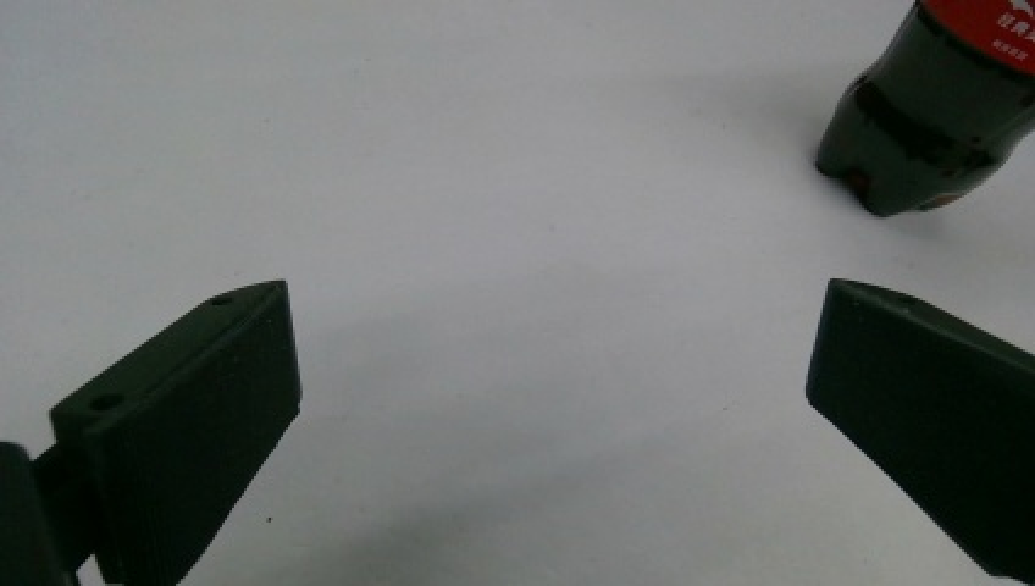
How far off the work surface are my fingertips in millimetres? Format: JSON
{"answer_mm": 37}
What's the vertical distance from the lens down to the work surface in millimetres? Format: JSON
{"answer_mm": 130}
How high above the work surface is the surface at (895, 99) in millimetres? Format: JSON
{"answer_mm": 38}
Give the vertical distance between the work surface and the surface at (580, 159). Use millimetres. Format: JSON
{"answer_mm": 0}
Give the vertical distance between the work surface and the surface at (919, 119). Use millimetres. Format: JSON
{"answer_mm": 38}
